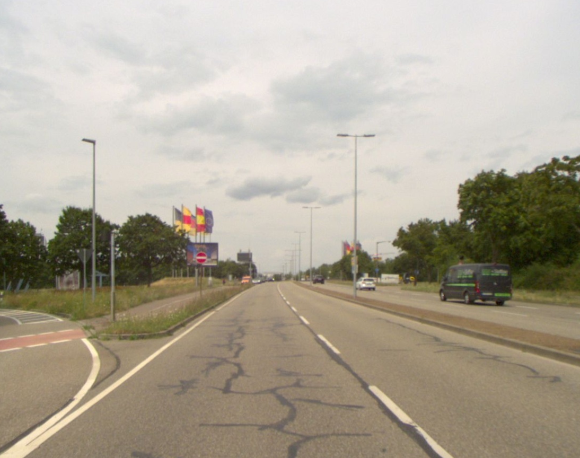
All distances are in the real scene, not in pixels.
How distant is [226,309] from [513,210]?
25240 mm

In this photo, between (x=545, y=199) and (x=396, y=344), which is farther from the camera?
(x=545, y=199)

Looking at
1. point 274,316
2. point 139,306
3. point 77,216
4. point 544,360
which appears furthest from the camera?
point 77,216

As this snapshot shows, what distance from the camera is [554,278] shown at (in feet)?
143

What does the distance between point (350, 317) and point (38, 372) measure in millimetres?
13852

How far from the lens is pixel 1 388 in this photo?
746cm

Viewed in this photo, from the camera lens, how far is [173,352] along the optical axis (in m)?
10.6

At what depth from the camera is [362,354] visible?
10760 mm

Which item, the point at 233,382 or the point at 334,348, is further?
the point at 334,348

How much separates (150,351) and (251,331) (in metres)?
4.35

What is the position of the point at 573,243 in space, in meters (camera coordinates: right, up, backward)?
(27.63, -1.72, -49.66)

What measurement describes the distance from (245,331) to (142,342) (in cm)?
352

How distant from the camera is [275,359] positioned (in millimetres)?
9505

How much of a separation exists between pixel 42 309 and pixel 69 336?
1640 centimetres

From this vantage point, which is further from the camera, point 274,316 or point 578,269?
point 578,269

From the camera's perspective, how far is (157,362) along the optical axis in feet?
30.4

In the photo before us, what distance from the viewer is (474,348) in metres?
11.1

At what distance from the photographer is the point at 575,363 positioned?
28.4 feet

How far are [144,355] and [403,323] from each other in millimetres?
9824

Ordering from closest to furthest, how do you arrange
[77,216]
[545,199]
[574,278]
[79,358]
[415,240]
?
[79,358] → [545,199] → [574,278] → [415,240] → [77,216]

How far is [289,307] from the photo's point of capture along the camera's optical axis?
1102 inches

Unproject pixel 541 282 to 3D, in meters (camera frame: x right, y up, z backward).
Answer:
(22.34, -5.01, -44.73)

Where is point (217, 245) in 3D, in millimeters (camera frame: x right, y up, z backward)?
(-8766, -2176, -56196)
